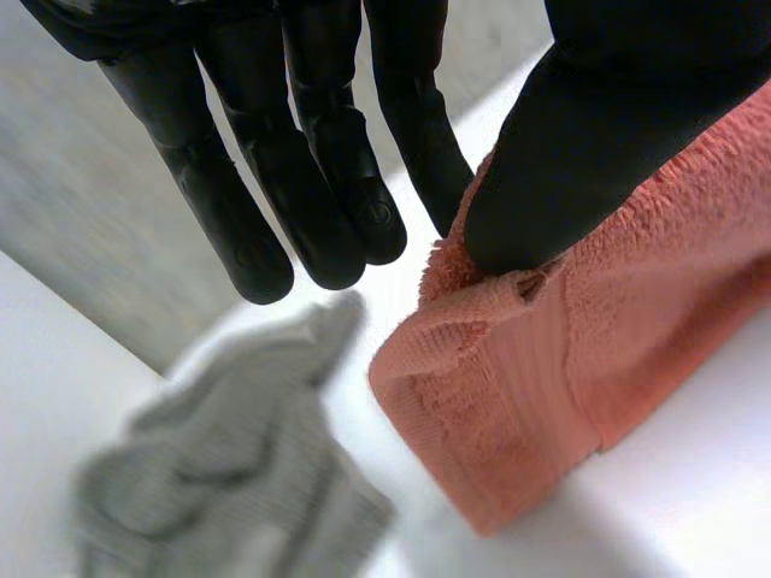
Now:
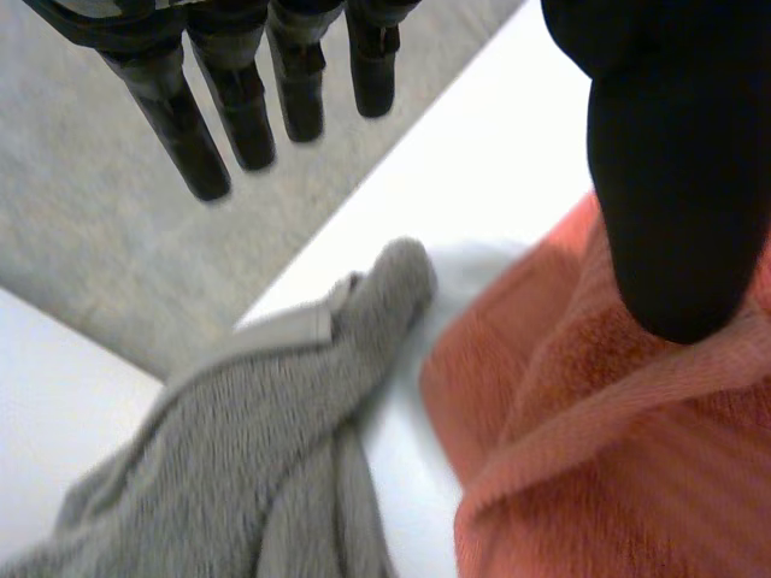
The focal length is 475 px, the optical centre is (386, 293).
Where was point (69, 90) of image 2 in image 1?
[121, 148]
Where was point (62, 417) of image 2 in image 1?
[89, 380]
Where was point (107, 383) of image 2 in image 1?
[113, 362]
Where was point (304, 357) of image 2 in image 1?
[295, 346]
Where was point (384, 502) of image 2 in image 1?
[330, 415]
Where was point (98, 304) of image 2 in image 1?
[110, 301]
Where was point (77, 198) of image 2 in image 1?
[110, 222]
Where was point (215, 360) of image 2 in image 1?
[246, 344]
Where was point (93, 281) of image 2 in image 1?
[109, 284]
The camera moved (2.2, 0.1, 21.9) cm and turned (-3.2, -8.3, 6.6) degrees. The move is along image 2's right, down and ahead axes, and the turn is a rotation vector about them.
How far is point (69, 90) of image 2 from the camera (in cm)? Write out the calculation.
In image 1: (121, 148)
Lens distortion: small
Without the rotation = (121, 148) rotated by (3.2, 8.3, -6.6) degrees = (186, 156)
Parallax in x = 186 - 69 = 117 px
Pixels from centre = 186 - 386 = -200 px
Depth = (focal length × move right - pixels from centre × move ahead) / parallax = (475 × 2.2 - (-200) × 21.9) / 117 = (1045 - (-4380)) / 117 = 5425 / 117 = 46.4 cm
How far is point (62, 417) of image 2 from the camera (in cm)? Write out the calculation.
In image 1: (89, 380)
Lens distortion: small
Without the rotation = (89, 380) rotated by (3.2, 8.3, -6.6) degrees = (189, 375)
Parallax in x = 189 - 62 = 127 px
Pixels from centre = 189 - 386 = -197 px
Depth = (focal length × move right - pixels from centre × move ahead) / parallax = (475 × 2.2 - (-197) × 21.9) / 127 = (1045 - (-4314.3)) / 127 = 5359.3 / 127 = 42.2 cm
